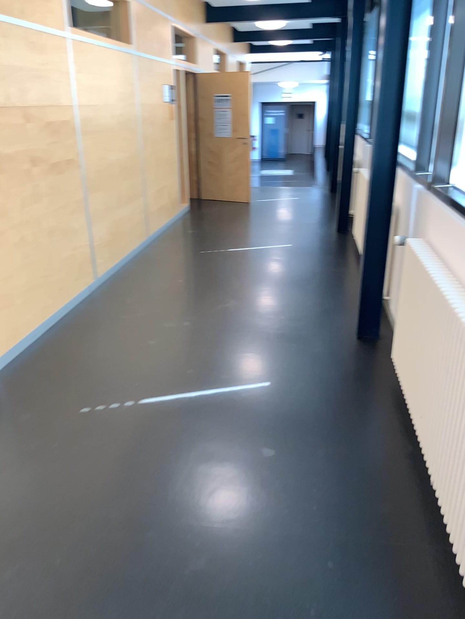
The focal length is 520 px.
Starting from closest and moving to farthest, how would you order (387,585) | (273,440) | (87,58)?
1. (387,585)
2. (273,440)
3. (87,58)

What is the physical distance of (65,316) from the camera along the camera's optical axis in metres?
4.06

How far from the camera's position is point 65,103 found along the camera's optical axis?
13.1 ft

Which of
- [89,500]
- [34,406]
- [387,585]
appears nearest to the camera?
[387,585]

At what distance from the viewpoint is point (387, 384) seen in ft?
10.0

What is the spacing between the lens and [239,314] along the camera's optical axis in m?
4.07

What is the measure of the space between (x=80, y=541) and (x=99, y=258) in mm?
3268

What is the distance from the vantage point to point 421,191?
297 cm

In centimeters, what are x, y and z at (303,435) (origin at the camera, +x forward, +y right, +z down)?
(260, 36, 67)

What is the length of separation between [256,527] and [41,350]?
2.13 meters

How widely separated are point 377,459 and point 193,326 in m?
1.84

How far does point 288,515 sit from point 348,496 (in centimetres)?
29

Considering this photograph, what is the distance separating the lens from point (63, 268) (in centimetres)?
410

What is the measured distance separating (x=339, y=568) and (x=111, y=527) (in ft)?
2.90

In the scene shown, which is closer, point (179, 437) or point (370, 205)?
point (179, 437)

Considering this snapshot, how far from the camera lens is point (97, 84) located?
14.9ft

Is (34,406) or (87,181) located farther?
(87,181)

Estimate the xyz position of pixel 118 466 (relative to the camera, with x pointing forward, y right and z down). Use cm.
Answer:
(239, -52, 76)

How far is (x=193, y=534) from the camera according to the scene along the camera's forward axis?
2.01m

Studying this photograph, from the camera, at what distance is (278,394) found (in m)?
2.98

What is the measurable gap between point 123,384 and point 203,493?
107 cm

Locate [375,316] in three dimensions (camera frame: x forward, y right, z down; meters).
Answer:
(3.64, 1.01, 0.10)

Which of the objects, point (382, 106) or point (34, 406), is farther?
point (382, 106)
